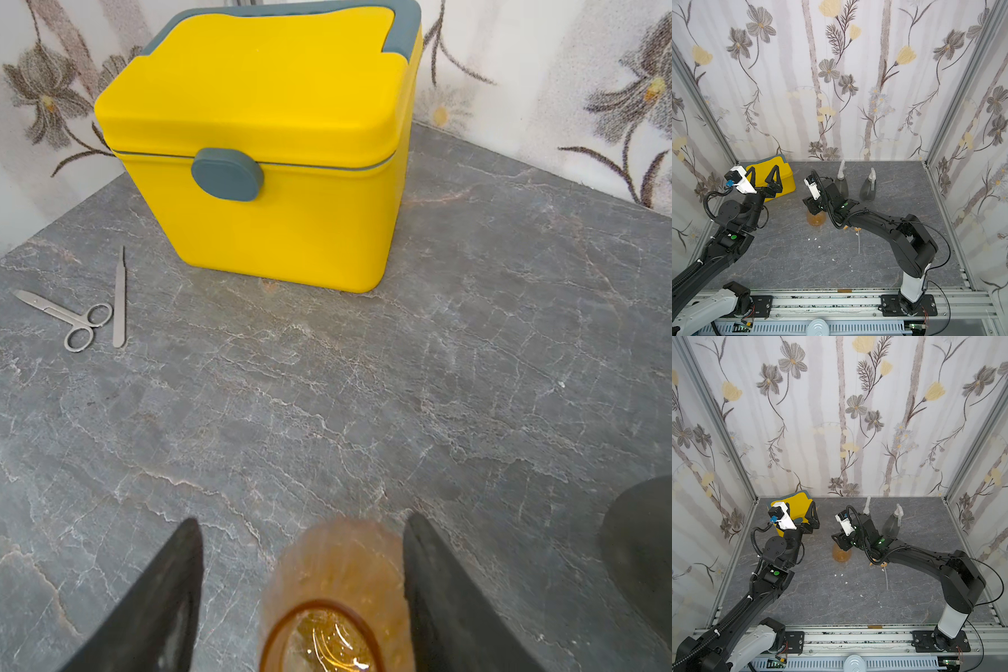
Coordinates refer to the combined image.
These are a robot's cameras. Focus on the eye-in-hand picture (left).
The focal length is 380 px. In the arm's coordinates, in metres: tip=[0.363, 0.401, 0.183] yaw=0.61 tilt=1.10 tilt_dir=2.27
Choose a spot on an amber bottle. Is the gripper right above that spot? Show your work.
Amber bottle: pixel (331, 581)
Spot straight below the gripper: (340, 590)
Error right in the picture ≈ -0.005 m
Error up in the picture ≈ 0.003 m
Picture right, in the arm's axes = (cos(yaw), sin(yaw)) = (cos(0.61), sin(0.61)) = (0.820, 0.573)
Picture up, in the arm's axes = (-sin(yaw), cos(yaw)) = (-0.573, 0.820)
Move = error right × picture right + error up × picture up = -0.005 × (0.820, 0.573) + 0.003 × (-0.573, 0.820) = (-0.006, 0.000) m
New position = tip + move = (0.363, 0.401) + (-0.006, 0.000) = (0.357, 0.401) m
Distance to move = √((-0.006)² + 0.000²) = 0.006 m
Lined up (within 0.02 m)? 0.006 < 0.02, so yes
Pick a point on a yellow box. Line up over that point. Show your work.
Yellow box: pixel (273, 174)
Spot straight below the gripper: (340, 590)
Error right in the picture ≈ -0.023 m
Error up in the picture ≈ 0.208 m
Picture right, in the arm's axes = (cos(yaw), sin(yaw)) = (cos(0.61), sin(0.61)) = (0.820, 0.573)
Picture up, in the arm's axes = (-sin(yaw), cos(yaw)) = (-0.573, 0.820)
Move = error right × picture right + error up × picture up = -0.023 × (0.820, 0.573) + 0.208 × (-0.573, 0.820) = (-0.138, 0.157) m
New position = tip + move = (0.363, 0.401) + (-0.138, 0.157) = (0.225, 0.558) m
Distance to move = √((-0.138)² + 0.157²) = 0.209 m
Lined up already (within 0.02 m)? 0.209 ≥ 0.02, so no
